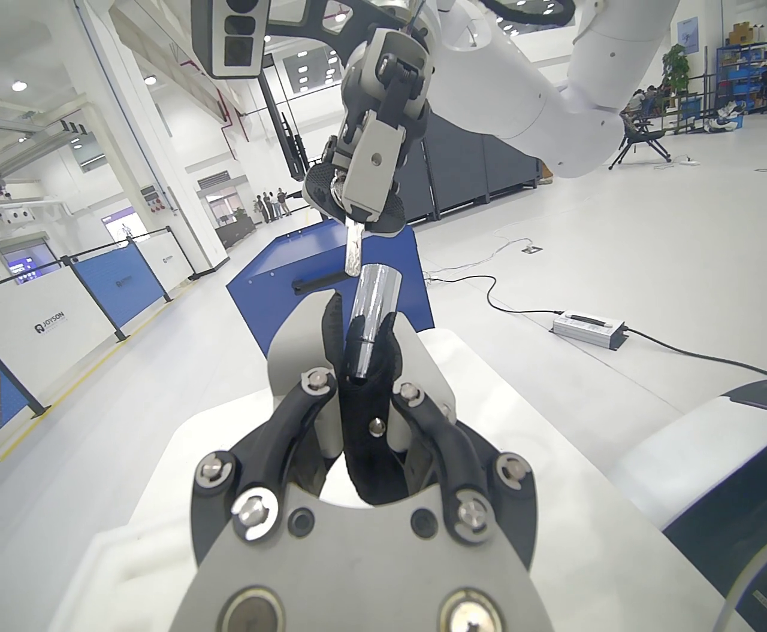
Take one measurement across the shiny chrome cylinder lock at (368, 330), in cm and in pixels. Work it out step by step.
Actual size ≈ 5.0 cm
Endpoints: (359, 377), (383, 264)
Size in pixels = √((383 − 359)² + (377 − 264)²) = 116 px
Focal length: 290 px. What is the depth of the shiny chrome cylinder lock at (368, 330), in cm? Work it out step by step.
Distance from the camera = focal length × actual size / size in pixels = 290 × 5.0 / 116 = 12.5 cm
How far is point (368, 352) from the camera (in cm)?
11.4
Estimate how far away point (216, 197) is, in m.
6.612
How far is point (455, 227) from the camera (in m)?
3.578
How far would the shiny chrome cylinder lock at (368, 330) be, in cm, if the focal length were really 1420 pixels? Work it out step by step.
Distance from the camera = focal length × actual size / size in pixels = 1420 × 5.0 / 116 = 61.2 cm
